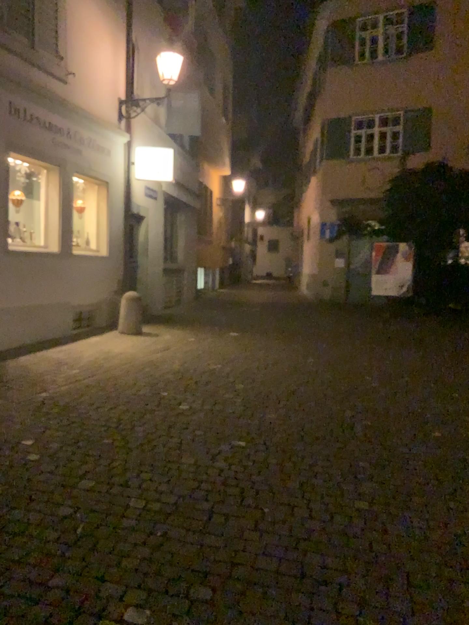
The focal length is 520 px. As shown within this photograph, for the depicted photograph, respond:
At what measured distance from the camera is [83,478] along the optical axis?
3.28m

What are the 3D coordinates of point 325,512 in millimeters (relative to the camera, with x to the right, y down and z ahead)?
(536, 1216, 3080)

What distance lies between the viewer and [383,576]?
8.30 feet

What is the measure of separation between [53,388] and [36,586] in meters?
2.82

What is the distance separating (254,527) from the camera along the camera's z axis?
2873 millimetres

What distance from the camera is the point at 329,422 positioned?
4668 millimetres

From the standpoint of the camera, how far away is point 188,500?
3105mm

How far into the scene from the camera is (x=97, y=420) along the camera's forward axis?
14.0 feet

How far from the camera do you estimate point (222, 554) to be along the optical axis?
8.55 ft

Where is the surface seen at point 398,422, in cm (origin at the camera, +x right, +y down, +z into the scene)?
(151, 107, 482)

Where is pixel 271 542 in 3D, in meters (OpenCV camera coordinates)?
(0.20, 1.24, 2.74)

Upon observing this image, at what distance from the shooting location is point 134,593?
2.29 metres

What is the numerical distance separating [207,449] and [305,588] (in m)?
1.58

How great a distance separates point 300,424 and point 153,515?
1921 mm

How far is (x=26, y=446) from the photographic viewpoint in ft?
12.0
